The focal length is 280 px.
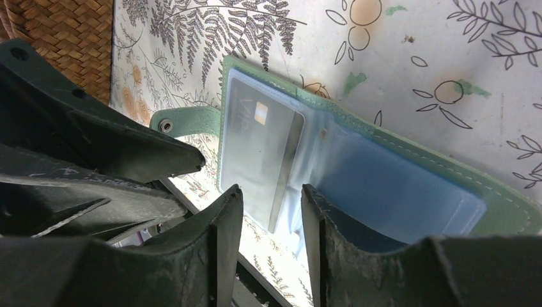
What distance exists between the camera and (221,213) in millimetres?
99

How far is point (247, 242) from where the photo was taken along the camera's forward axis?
8.79 inches

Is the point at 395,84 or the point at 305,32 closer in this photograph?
the point at 395,84

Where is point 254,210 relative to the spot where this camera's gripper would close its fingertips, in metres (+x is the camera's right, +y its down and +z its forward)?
(-0.012, 0.018, 0.036)

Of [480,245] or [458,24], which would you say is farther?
[458,24]

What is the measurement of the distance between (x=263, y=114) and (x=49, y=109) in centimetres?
11.7

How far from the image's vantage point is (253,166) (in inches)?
6.74

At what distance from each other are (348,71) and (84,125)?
14.3 cm

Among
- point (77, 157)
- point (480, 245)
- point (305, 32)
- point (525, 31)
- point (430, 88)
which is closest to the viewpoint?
point (480, 245)

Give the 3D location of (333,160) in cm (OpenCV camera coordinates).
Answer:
(2.8, 0.2, 12.9)

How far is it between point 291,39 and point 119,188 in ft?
0.35

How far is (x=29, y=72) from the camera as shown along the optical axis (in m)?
0.14

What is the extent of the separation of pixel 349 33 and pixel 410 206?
0.238ft

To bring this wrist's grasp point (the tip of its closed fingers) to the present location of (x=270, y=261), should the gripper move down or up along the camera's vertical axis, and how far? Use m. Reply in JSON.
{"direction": "down", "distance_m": 0.060}

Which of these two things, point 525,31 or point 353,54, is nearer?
point 525,31

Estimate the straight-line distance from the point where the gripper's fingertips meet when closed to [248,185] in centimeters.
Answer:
3.5

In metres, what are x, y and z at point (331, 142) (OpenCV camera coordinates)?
(0.027, -0.007, 0.128)

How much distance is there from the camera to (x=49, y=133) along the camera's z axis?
160 mm

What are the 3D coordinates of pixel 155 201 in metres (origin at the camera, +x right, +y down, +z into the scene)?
(-0.057, 0.021, 0.133)

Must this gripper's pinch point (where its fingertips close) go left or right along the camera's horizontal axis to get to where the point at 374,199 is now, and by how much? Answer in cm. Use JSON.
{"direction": "right", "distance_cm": 4.4}

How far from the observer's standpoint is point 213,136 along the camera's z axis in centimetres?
20.9

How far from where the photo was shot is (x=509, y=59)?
7.9 cm

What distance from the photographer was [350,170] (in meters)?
0.12

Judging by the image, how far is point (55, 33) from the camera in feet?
0.82

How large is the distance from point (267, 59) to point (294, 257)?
0.12 m

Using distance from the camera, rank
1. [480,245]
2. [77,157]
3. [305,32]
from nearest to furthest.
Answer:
1. [480,245]
2. [305,32]
3. [77,157]

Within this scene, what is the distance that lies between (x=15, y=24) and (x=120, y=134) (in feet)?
0.57
